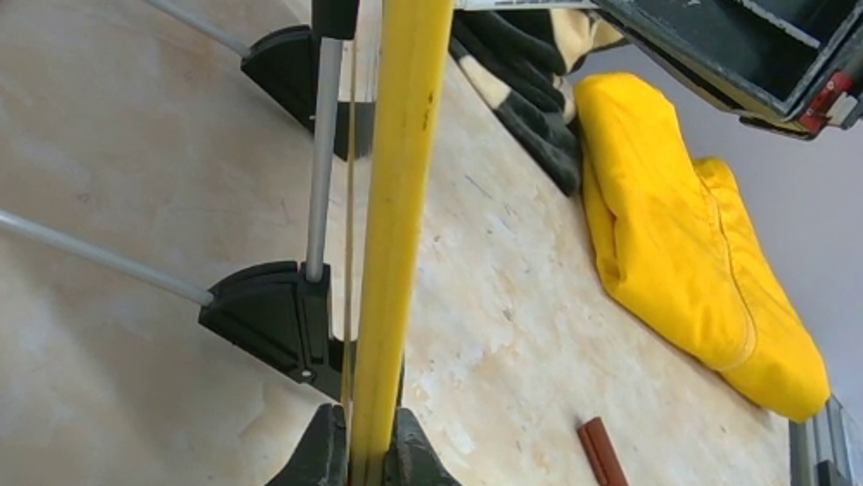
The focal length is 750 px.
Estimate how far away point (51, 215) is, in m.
0.230
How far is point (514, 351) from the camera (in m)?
0.387
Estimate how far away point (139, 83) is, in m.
0.291
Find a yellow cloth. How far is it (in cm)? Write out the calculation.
Pixel: (687, 249)
Edges: (592, 74), (751, 402)
Size in the image = √((751 − 592)² + (402 − 74)²) = 365 px
Actual size ≈ 30.2 cm
Depth = focal length × actual size ÷ size in the image = 750 × 30.2 ÷ 365 = 62.1 cm
